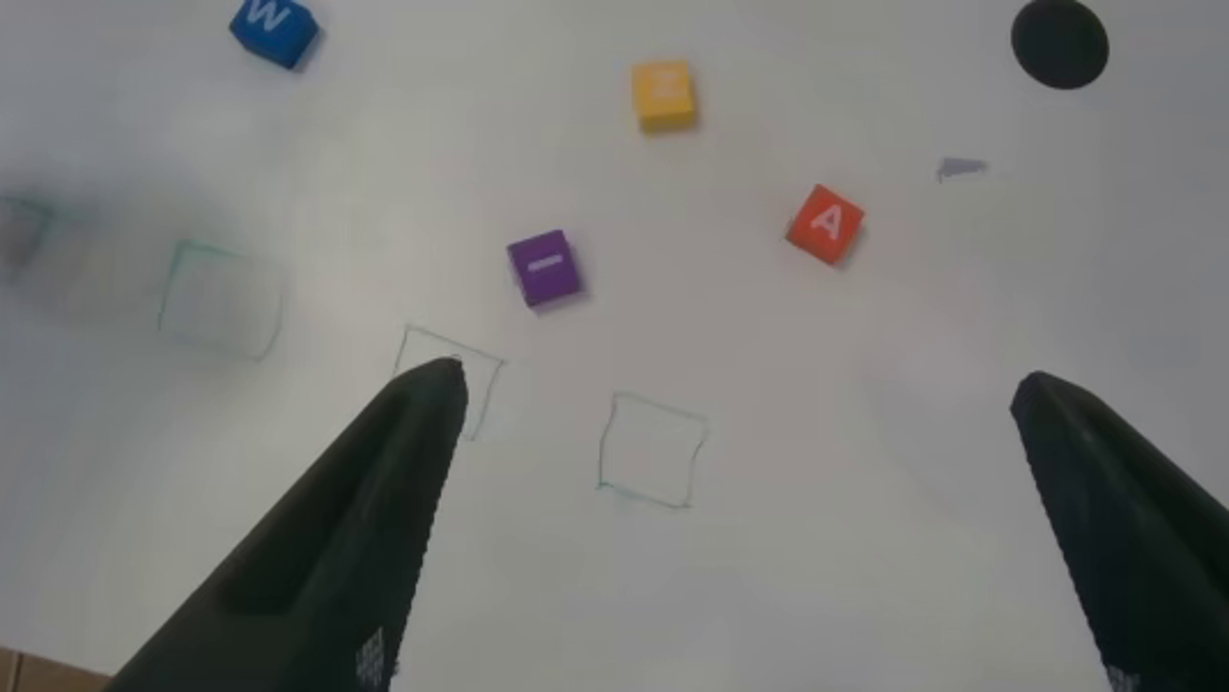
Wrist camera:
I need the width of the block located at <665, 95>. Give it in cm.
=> 3.0 centimeters.
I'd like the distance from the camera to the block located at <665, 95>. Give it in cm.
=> 39.0 centimeters.
